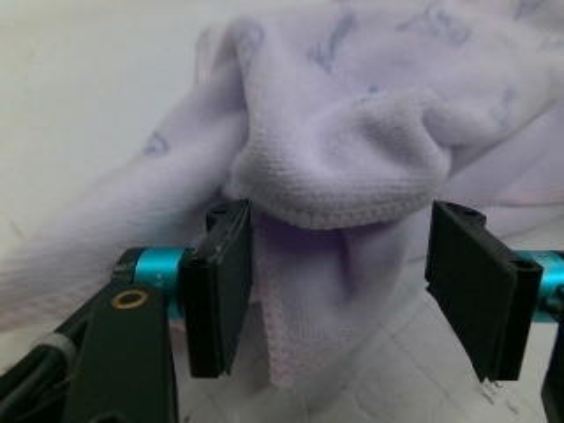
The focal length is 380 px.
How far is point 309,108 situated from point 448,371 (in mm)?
98

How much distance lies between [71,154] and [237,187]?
0.308ft

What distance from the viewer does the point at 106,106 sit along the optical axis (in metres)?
0.185

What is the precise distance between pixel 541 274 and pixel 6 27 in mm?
269

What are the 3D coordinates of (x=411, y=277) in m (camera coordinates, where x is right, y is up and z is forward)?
(0.049, -0.025, 0.142)

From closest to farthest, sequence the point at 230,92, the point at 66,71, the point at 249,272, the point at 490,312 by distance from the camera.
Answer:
the point at 490,312, the point at 249,272, the point at 230,92, the point at 66,71

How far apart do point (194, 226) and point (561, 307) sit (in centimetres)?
9.5

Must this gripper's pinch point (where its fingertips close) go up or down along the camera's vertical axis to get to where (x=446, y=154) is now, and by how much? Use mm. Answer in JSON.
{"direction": "up", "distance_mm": 27}

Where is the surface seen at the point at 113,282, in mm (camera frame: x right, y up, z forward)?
(-33, -14, 77)

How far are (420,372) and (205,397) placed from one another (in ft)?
0.228

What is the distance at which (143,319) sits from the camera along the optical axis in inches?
2.51

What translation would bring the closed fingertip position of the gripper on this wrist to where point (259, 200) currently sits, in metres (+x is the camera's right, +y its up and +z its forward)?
(-0.022, 0.011, -0.009)

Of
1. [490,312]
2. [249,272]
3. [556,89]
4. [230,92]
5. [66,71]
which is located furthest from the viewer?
[66,71]

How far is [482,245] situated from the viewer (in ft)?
0.252

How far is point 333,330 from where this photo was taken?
106 mm

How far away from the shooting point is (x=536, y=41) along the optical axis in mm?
173

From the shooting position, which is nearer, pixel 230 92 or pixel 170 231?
pixel 170 231

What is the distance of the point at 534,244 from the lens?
16.2cm

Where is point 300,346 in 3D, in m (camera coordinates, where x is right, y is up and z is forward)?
(0.005, -0.035, 0.100)

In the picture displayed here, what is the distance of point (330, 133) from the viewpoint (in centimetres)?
10.6

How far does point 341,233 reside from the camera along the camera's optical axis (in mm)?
113

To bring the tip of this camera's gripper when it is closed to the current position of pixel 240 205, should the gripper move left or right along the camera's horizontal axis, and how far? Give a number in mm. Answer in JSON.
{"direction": "left", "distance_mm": 26}

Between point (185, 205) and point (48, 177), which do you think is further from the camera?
point (48, 177)

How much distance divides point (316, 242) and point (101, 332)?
0.209 ft

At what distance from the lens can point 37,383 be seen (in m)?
0.059

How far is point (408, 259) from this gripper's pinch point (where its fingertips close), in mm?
42

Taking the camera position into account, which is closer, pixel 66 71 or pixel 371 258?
pixel 371 258
